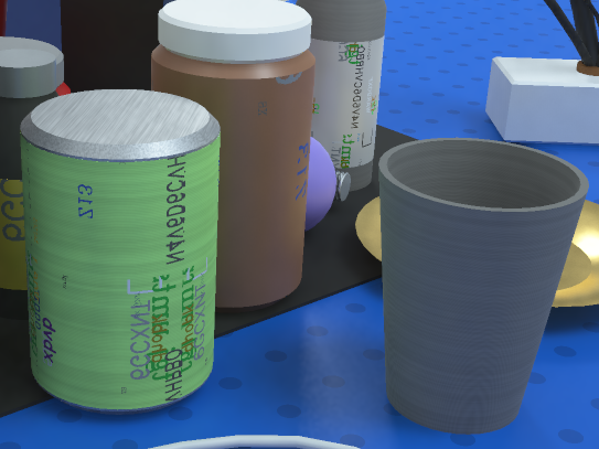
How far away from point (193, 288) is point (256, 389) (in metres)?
0.060

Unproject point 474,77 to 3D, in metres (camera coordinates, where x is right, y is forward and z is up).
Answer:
(0.140, 0.900, 0.117)

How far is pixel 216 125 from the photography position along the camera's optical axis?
0.414m

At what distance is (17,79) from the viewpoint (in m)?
0.455

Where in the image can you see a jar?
[259,131]

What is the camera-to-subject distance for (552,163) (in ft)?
1.425

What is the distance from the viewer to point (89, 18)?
66.8cm

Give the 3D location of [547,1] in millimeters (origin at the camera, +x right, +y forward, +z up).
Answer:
(156, 711, 140)

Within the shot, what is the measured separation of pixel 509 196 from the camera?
17.72 inches

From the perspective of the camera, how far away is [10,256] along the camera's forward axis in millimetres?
475

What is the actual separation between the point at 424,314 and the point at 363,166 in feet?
0.822

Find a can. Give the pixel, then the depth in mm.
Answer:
(120, 247), 392 mm

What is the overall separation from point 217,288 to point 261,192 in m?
0.049

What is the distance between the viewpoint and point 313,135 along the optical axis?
0.638m

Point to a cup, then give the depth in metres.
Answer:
[470,274], 0.395 metres

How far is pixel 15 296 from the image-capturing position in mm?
483
